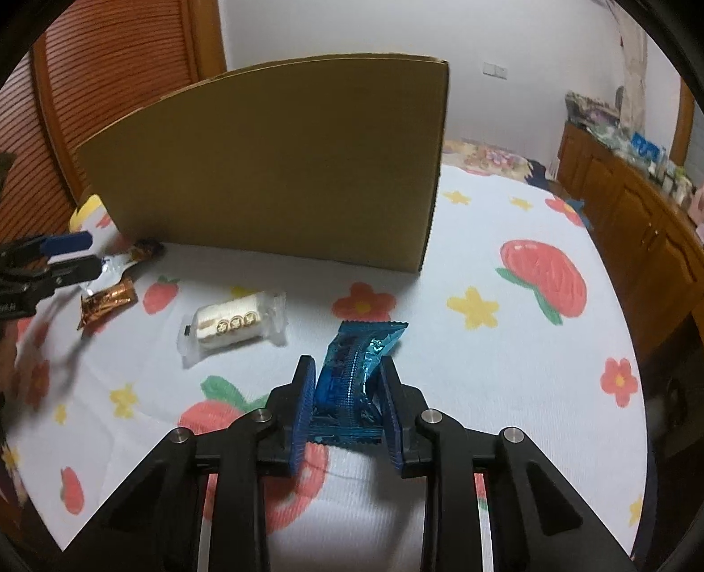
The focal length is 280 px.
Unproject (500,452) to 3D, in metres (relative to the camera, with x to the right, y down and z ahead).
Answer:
(0.043, 0.047, 0.060)

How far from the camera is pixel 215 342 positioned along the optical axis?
0.435ft

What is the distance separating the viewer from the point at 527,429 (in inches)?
3.95

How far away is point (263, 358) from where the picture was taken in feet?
0.443

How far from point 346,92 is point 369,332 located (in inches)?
4.19

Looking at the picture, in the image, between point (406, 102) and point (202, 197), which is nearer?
point (406, 102)

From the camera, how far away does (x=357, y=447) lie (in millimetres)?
104

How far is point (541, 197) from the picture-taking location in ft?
0.779

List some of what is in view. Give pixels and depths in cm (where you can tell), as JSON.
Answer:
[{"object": "wooden sideboard", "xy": [642, 206]}, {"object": "box", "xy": [285, 166], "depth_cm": 12.8}, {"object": "blue foil packet", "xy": [356, 359], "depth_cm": 11.4}, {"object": "clear-wrapped white cake", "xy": [230, 325]}, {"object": "tablecloth", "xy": [507, 354], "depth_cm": 12.9}]

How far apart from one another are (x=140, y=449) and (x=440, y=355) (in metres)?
0.170

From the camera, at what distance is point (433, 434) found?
69 millimetres

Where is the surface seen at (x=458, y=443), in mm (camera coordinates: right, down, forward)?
(30, 43, 63)

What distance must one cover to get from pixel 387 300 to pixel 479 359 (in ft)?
0.202

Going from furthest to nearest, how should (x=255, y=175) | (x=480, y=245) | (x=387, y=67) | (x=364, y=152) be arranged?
(x=480, y=245), (x=255, y=175), (x=364, y=152), (x=387, y=67)

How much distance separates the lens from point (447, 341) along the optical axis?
0.451ft

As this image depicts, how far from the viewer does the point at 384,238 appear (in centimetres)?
15.2

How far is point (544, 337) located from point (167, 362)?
0.224 meters

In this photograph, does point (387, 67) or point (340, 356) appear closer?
point (387, 67)
